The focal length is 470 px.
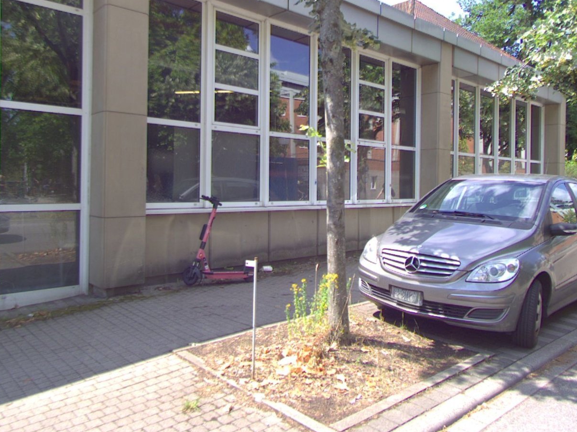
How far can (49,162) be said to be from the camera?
5.59 metres

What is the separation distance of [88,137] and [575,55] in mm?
8270

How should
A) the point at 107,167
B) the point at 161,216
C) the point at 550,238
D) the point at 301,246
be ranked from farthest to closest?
the point at 301,246
the point at 161,216
the point at 107,167
the point at 550,238

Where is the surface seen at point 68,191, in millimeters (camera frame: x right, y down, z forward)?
(-2766, -303, 5817)

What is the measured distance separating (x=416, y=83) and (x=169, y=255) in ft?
24.0

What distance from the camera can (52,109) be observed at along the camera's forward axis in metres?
5.58

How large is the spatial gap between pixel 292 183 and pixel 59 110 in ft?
16.7

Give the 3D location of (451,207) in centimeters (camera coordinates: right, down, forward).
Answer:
(188, -10, 560)

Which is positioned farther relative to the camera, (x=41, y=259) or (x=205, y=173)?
(x=205, y=173)

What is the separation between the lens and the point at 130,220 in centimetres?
580

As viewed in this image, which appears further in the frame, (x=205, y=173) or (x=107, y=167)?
(x=205, y=173)

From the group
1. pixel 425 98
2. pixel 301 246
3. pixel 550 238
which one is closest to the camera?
pixel 550 238

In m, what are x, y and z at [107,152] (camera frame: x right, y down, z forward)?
(-2.17, -0.74, 5.55)

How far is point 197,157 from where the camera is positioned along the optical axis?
23.3 ft

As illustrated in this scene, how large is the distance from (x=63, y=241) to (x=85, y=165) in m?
0.96

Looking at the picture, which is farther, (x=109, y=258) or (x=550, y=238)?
(x=109, y=258)

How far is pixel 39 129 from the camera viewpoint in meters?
5.47

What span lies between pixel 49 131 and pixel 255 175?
3313 mm

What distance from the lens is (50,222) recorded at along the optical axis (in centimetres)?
620

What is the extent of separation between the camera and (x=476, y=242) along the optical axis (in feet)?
14.7

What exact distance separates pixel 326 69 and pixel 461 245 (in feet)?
6.70

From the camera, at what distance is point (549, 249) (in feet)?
15.3

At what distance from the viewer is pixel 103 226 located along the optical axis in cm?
560
